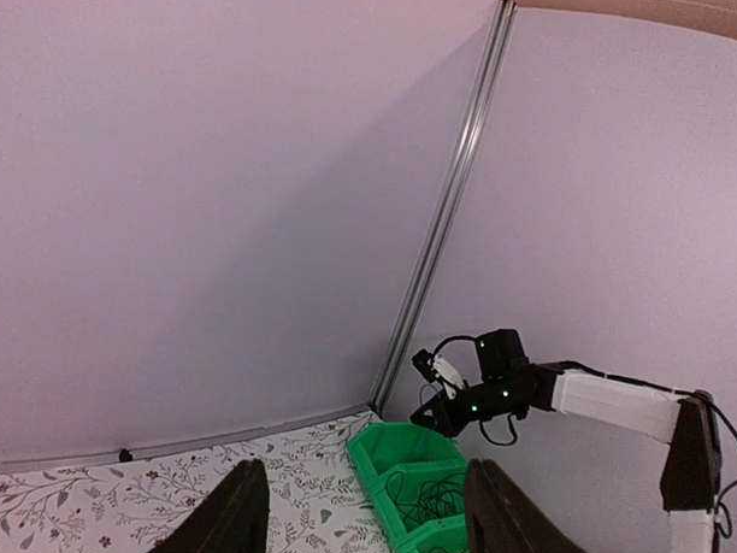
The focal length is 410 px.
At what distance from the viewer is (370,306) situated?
79.9 cm

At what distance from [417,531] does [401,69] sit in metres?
0.712

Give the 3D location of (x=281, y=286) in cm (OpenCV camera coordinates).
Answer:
(-13.8, 1.5, 64.0)

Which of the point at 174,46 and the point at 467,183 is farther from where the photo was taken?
the point at 467,183

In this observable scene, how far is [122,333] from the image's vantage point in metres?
0.488

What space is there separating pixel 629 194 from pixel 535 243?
19.2 cm

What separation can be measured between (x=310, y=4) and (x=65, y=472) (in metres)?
0.751

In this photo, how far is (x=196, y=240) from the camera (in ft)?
1.685

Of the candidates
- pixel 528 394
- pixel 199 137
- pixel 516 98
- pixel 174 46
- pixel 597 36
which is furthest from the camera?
pixel 516 98

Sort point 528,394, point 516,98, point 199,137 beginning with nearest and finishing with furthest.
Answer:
point 199,137 < point 528,394 < point 516,98

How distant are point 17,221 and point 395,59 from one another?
0.586 m

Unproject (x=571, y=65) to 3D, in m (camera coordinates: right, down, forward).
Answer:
(0.374, -0.386, 0.624)

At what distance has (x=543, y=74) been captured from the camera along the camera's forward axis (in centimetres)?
66.6

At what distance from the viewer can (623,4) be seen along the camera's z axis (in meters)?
0.523

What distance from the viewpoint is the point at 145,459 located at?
53.7 cm

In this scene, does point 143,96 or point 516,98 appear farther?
point 516,98

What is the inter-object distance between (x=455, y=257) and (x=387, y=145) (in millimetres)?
276

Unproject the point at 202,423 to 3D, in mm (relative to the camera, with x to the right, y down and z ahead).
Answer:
(-286, 255, 643)

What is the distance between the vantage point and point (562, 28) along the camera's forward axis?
627 millimetres

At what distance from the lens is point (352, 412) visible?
0.878m

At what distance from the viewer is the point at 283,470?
2.070 feet

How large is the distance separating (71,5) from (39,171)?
0.616ft

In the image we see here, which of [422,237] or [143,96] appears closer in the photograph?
[143,96]
